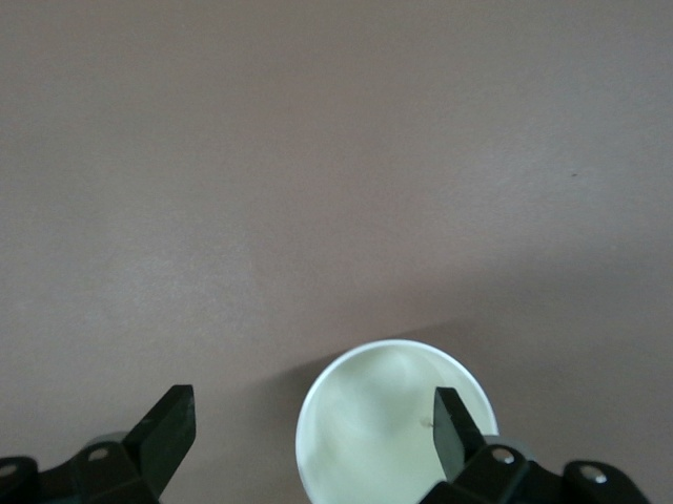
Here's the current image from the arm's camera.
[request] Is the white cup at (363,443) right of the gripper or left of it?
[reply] It's right for the white cup at (363,443).
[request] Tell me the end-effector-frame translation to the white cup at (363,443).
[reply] Move 2.3 cm right, 4.6 cm down and 5.6 cm forward.
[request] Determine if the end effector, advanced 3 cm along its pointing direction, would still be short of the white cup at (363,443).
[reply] Yes
